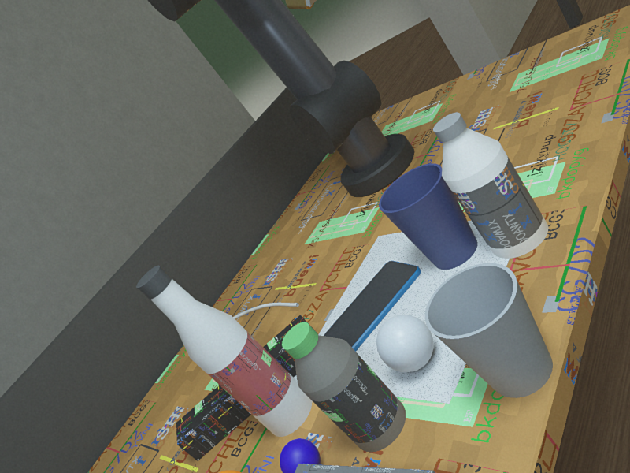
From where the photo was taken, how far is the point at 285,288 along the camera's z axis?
2.852ft

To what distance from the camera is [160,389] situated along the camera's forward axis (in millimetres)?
880

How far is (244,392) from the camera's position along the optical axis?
1.849 feet

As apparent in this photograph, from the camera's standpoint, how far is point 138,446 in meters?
0.782

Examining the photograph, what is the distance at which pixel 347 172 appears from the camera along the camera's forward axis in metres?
0.980

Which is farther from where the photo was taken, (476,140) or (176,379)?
(176,379)

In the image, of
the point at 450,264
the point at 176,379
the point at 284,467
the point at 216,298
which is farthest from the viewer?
the point at 216,298

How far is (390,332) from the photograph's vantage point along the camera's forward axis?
524 mm

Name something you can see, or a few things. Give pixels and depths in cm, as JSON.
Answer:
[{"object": "bottle", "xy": [489, 189], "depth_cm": 53.7}, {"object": "cup", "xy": [498, 344], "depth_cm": 40.5}, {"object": "ball", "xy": [405, 343], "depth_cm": 51.4}]

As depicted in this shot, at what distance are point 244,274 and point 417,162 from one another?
1.249ft

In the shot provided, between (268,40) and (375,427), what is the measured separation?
615mm

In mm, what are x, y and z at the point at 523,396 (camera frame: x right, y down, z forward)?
(172, 132, 445)

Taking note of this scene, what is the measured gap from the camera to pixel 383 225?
82.0cm

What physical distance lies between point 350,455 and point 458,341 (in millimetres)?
183

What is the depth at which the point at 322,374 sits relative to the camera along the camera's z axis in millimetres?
460

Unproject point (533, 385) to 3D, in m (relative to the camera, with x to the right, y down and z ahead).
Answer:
(0.177, 0.120, 0.437)

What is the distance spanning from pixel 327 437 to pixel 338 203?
516 millimetres

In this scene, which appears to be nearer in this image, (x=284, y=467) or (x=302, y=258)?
(x=284, y=467)
